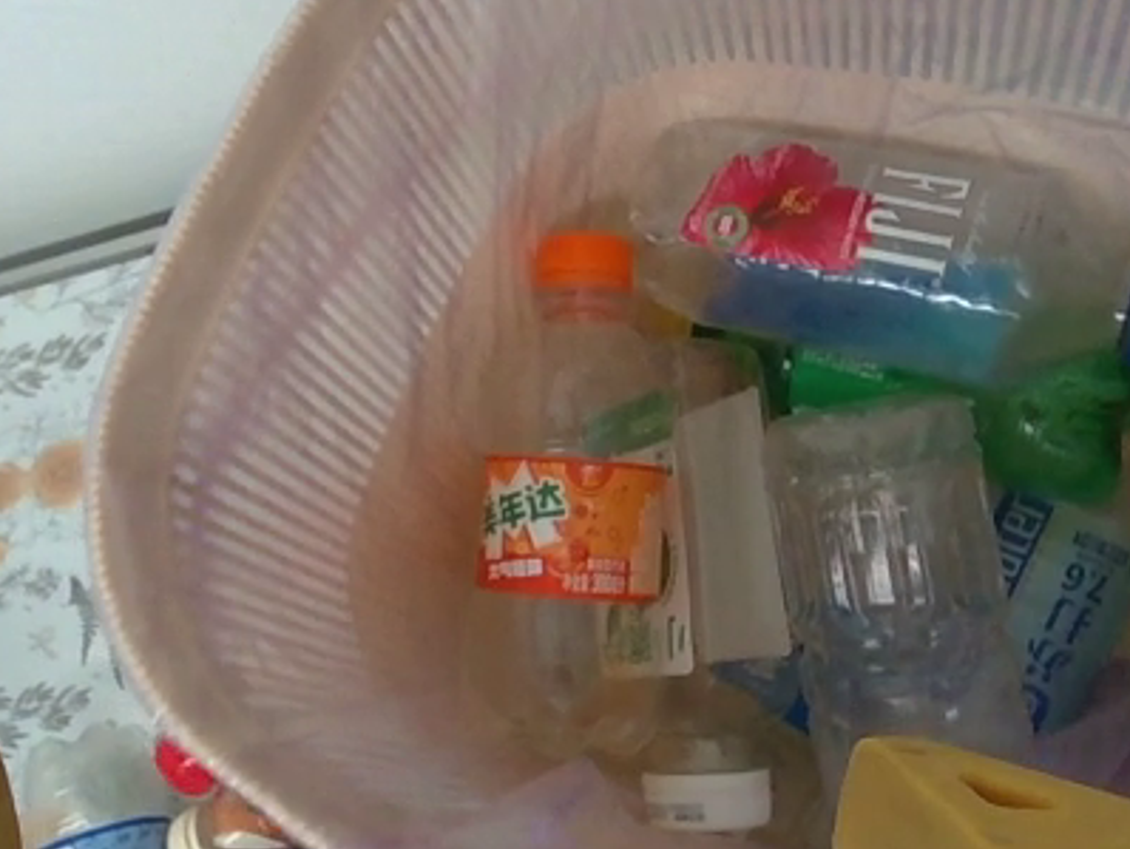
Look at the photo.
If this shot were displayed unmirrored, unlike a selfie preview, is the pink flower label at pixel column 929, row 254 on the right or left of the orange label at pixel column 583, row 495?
Right.
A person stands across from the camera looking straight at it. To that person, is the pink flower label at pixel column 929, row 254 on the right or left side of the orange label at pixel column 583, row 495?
Left.
